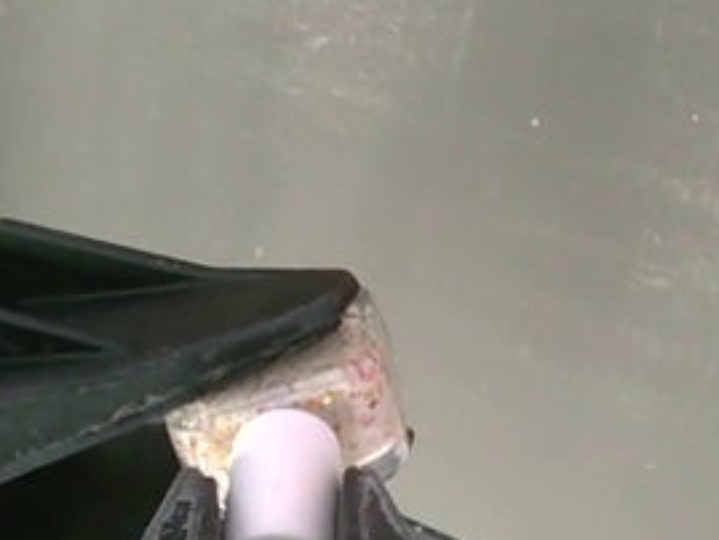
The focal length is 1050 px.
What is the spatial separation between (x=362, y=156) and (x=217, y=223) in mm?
84

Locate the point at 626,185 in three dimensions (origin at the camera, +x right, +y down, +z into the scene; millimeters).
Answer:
(97, -30, 390)

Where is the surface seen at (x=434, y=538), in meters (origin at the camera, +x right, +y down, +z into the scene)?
(0.034, 0.124, 0.476)

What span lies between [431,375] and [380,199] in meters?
0.079

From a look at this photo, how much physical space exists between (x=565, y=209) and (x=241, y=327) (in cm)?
26.4

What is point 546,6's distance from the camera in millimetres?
385

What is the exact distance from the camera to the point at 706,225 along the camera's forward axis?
0.380 meters

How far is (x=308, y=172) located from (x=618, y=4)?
0.145 meters

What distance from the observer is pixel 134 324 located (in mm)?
172

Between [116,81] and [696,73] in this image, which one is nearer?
[696,73]

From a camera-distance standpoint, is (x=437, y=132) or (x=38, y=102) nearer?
(x=437, y=132)

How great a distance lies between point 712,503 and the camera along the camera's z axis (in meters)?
0.409

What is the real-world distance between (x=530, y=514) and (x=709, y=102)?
18.7cm

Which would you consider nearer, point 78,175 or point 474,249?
point 474,249

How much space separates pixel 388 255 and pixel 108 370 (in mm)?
293

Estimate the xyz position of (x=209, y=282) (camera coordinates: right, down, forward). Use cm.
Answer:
(-2.6, 0.2, 17.9)

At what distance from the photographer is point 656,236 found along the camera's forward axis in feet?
1.278

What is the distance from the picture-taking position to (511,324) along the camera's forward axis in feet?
1.402

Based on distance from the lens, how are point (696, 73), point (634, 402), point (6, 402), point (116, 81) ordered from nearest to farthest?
point (6, 402)
point (696, 73)
point (634, 402)
point (116, 81)

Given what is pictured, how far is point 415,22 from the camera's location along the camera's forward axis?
410 millimetres

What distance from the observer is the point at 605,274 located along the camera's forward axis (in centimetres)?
40.3

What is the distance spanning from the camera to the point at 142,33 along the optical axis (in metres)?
0.470

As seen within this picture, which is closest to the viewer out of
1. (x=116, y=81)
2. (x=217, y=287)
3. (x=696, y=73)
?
(x=217, y=287)
